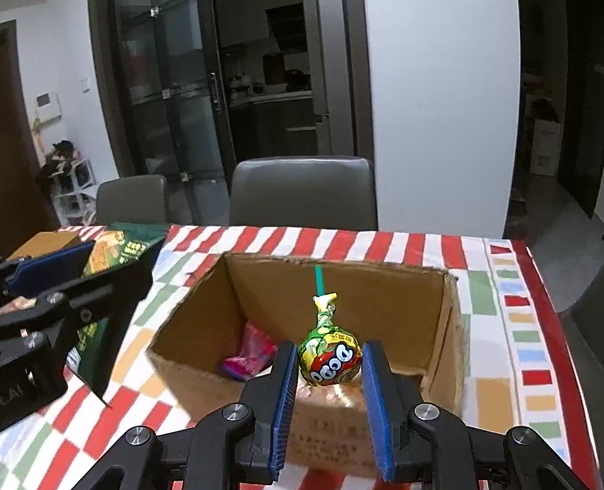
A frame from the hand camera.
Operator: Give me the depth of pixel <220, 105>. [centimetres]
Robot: 148.0
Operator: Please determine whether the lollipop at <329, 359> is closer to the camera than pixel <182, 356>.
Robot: yes
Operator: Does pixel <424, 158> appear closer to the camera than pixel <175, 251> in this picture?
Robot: no
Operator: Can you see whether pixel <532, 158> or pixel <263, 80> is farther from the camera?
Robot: pixel <263, 80>
